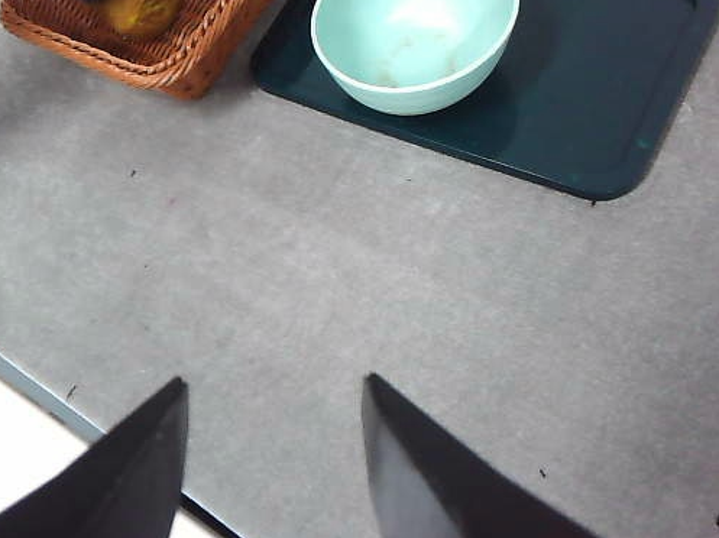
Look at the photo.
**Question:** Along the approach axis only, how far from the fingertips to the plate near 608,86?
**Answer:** Approx. 29 cm.

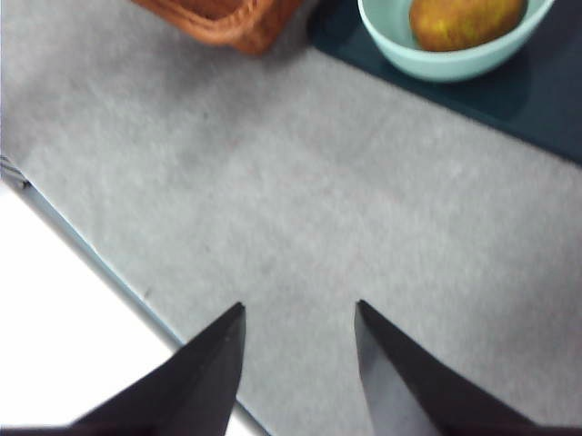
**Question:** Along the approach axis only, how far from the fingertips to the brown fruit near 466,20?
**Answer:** Approx. 19 cm.

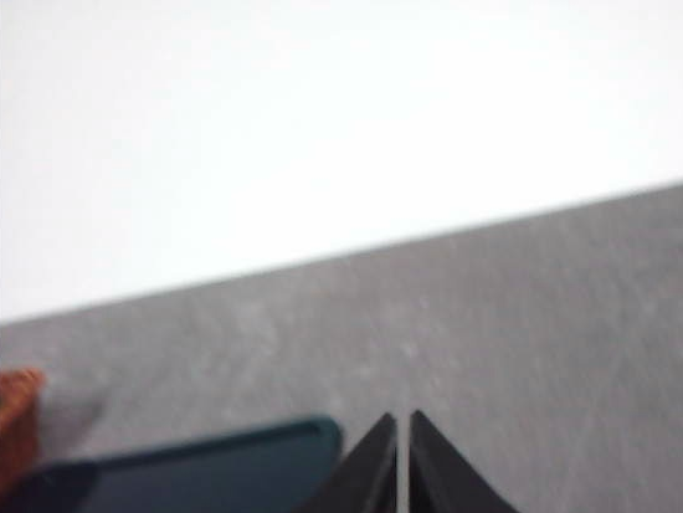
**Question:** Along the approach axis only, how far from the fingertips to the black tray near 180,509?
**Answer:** Approx. 20 cm.

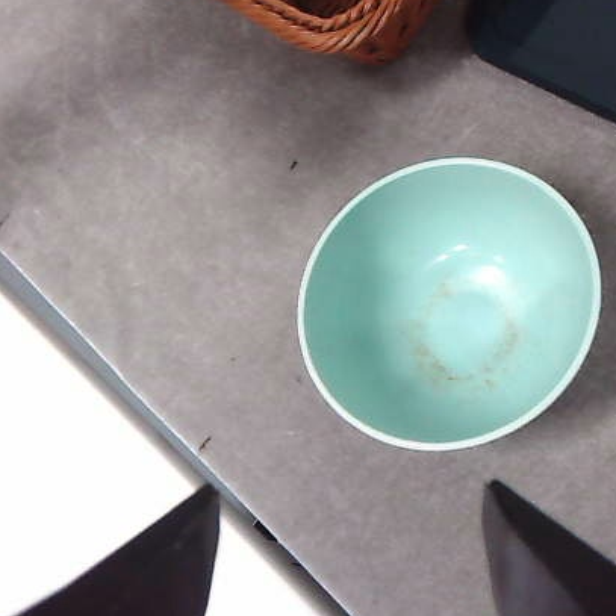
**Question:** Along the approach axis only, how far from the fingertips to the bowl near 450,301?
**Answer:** Approx. 20 cm.

